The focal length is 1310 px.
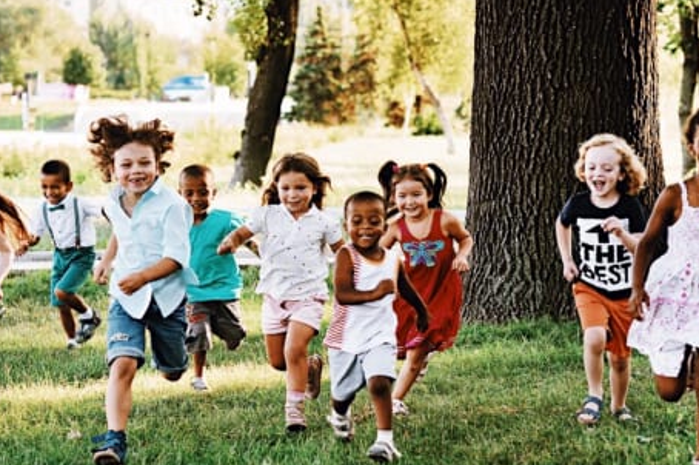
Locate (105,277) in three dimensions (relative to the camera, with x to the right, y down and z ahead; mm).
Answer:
(-1284, 239, 6911)

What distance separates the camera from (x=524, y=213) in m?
10.3

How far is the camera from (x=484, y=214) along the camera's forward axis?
10550mm

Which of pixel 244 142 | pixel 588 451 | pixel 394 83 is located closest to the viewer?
pixel 588 451

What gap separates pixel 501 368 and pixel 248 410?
2.02 m

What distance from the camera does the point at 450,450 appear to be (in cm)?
659

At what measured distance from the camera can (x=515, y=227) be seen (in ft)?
33.9

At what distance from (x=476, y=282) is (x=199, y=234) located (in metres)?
2.84

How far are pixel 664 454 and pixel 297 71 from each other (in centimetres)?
7299

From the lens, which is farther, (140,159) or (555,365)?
(555,365)

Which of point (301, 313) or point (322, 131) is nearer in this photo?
point (301, 313)

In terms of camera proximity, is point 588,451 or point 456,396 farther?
point 456,396

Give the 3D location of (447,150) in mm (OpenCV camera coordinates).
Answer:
(4094, -3449, 55066)

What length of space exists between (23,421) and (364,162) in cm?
3710

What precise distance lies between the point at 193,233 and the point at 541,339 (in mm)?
2823

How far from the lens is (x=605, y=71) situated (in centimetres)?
1018

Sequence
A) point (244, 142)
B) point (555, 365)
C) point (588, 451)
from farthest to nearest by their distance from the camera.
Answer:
point (244, 142) → point (555, 365) → point (588, 451)

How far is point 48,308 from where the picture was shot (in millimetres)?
13272

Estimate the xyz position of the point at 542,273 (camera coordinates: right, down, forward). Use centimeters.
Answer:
(151, 32, 1030)

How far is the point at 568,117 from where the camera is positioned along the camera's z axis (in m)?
10.2

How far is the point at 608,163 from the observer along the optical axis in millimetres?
7286

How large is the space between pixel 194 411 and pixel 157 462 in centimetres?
140

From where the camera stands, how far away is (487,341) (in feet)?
32.7
